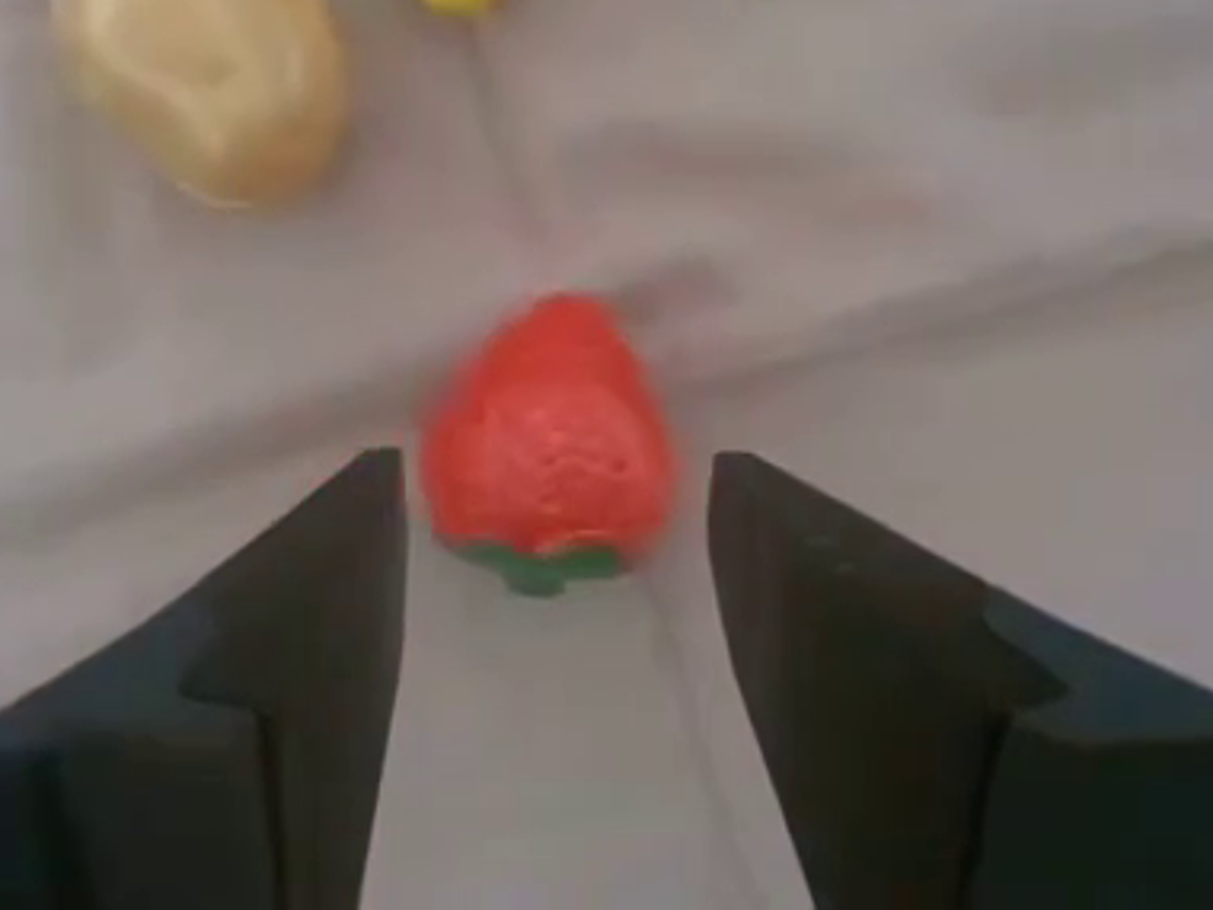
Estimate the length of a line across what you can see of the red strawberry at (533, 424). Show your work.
True size: about 4.4 cm
Endpoints: (502, 323), (581, 576)
Apparent size = sqrt((581 - 502)^2 + (576 - 323)^2) = 265 px
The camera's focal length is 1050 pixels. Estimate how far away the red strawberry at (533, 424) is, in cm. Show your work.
Distance = focal length * true size / apparent size = 1050 * 4.4 / 265 = 17.4 cm
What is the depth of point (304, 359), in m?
0.205
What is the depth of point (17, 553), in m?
0.210
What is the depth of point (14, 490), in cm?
21.0
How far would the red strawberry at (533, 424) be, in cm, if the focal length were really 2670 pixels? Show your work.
Distance = focal length * true size / apparent size = 2670 * 4.4 / 265 = 44.3 cm
